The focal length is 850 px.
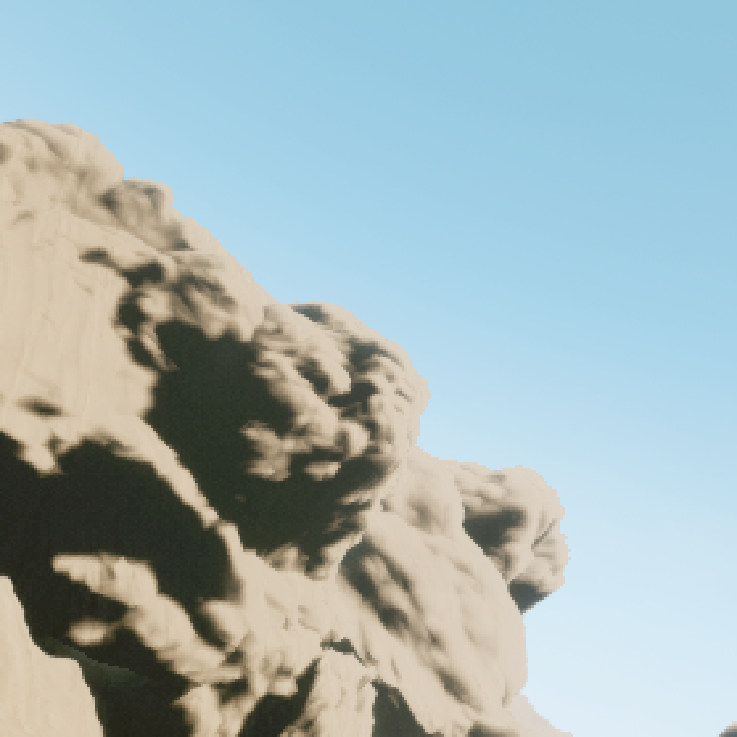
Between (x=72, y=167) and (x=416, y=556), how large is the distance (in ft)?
135

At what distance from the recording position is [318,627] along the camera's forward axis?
46834mm

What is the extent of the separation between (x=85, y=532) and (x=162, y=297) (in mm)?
15929

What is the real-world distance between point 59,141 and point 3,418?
68.3 feet

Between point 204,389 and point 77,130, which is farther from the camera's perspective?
point 77,130

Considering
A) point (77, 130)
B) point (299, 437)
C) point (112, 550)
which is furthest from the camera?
point (77, 130)

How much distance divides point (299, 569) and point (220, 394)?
36.9 feet

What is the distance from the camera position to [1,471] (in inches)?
1545

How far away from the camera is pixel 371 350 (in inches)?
2250

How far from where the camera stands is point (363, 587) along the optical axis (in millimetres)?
70366

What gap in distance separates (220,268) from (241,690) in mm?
26248

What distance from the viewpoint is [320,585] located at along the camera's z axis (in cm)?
4944

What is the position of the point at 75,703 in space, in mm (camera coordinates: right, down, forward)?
(-11989, 13664, 32303)

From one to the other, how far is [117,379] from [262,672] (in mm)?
17940

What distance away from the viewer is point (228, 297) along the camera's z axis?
5358 cm

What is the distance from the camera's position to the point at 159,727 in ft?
124

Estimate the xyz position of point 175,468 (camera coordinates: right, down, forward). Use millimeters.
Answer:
(-10071, 5424, 43726)

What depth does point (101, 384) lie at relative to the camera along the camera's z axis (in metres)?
45.7

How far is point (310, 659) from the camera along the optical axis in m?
44.3

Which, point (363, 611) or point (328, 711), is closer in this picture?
point (328, 711)

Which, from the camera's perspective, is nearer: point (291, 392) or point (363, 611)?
point (291, 392)

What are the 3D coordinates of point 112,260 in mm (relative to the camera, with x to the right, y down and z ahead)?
(-14778, -5778, 50619)

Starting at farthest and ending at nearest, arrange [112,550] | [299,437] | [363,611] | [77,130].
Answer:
[363,611], [77,130], [299,437], [112,550]
